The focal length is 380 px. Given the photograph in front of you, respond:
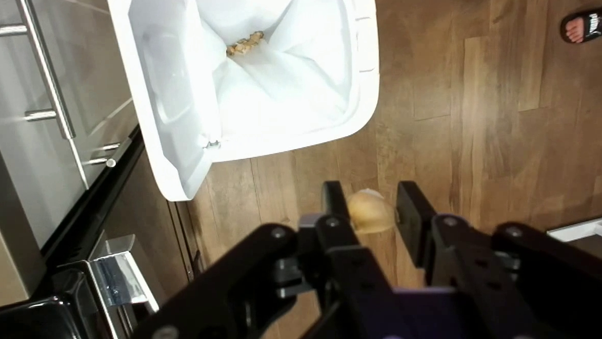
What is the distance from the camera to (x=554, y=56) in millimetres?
1422

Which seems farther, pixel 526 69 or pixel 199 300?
pixel 526 69

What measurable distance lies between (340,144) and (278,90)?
20.28 inches

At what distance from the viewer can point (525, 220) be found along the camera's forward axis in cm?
163.6

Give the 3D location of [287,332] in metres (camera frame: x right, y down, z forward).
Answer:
(-0.056, 0.670, 1.542)

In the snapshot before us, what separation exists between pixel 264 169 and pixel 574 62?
1.261m

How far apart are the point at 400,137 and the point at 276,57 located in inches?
25.28

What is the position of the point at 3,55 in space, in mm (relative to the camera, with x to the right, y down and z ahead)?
(-259, -99, 330)

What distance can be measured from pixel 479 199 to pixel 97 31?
1.444 m

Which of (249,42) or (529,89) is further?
(529,89)

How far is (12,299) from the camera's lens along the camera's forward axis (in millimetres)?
281

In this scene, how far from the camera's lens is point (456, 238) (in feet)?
0.391

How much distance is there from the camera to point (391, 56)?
4.142ft

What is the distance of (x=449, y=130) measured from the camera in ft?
4.610

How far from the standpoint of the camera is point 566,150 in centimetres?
157.4

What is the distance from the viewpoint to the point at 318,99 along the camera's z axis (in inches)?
30.29

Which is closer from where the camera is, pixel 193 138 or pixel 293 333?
pixel 193 138

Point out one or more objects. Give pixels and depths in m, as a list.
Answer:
- sandal (592, 24): 1.347 m
- bin (368, 89): 0.663 m
